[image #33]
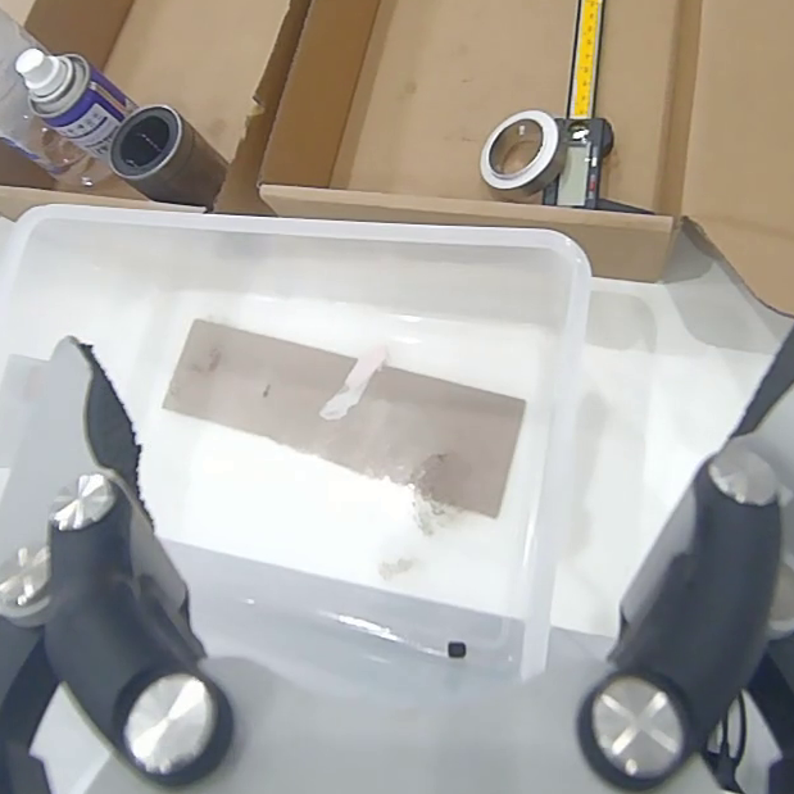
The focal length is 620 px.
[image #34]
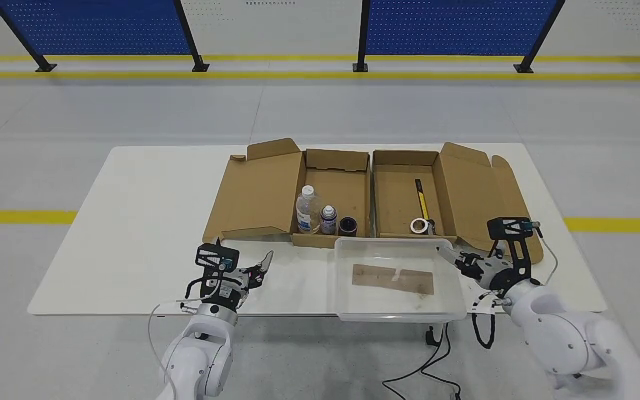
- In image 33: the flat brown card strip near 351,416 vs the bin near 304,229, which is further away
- The flat brown card strip.
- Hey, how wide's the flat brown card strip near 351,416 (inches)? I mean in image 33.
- 2.3 in.
